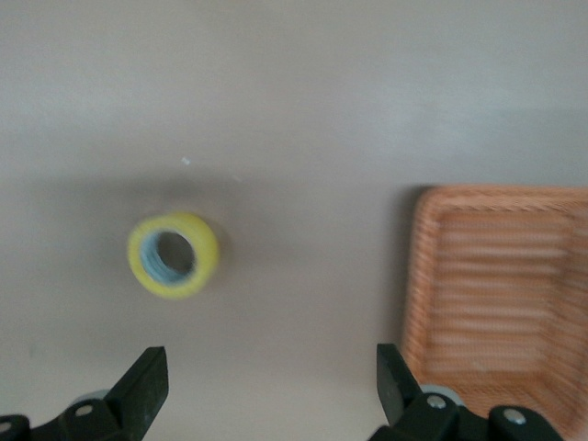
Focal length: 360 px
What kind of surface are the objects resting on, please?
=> A plain, light grey surface
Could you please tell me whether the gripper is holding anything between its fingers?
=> No, it isn't.
Depth order question: does the spot at pixel x=7, y=127 come after the spot at pixel x=56, y=425 going away from the camera?
=> yes
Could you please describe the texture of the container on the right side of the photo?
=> It has a woven, wicker-like texture with horizontal ridges.
Figure out whether the spot at pixel x=387, y=397 or the spot at pixel x=294, y=421 is nearer the camera.
=> the spot at pixel x=387, y=397
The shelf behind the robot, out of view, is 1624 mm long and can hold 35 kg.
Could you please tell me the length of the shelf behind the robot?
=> The shelf behind the robot is 1624 mm long.
Estimate the camera's range to the tape at x=174, y=255.
=> about 493mm
